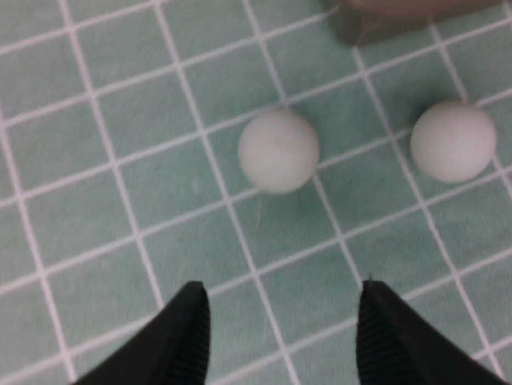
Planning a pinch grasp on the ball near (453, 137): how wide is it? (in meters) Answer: Looks like 0.040m.
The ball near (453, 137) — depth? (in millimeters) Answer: That's 240mm.
